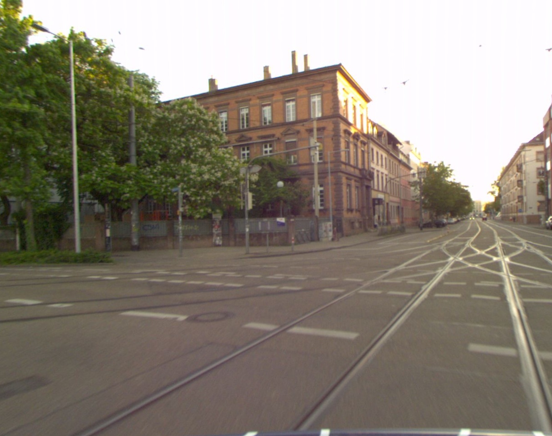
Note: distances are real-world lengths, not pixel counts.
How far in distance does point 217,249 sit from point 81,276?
9.84m

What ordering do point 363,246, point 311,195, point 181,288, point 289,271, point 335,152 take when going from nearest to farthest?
point 181,288
point 289,271
point 363,246
point 311,195
point 335,152

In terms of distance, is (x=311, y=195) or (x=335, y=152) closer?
(x=311, y=195)

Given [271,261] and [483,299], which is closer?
[483,299]

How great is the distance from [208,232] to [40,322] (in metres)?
18.2

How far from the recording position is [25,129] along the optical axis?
2108 centimetres

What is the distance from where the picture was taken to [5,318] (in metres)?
8.57

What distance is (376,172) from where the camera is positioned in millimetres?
49767

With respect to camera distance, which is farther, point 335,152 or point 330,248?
point 335,152

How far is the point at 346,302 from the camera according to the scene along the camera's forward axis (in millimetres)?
8379

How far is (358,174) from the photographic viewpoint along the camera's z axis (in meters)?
41.7

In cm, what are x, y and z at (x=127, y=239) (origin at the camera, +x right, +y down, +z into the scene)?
(-840, 127, 2544)

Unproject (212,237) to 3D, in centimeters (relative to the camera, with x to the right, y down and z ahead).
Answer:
(-370, 122, 2613)

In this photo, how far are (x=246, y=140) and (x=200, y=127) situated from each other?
1702cm

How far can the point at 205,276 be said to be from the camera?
44.5ft

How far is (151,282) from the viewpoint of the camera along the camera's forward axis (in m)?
12.6

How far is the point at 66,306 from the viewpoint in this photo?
31.2 ft

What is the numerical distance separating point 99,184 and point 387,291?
17.9 metres

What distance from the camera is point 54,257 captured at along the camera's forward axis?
773 inches

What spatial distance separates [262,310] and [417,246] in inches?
650

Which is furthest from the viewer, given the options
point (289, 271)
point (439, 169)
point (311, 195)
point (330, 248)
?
point (439, 169)

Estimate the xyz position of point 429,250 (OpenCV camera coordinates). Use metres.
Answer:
(7.82, 1.61, 19.98)

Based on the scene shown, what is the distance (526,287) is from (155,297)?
8.64 m
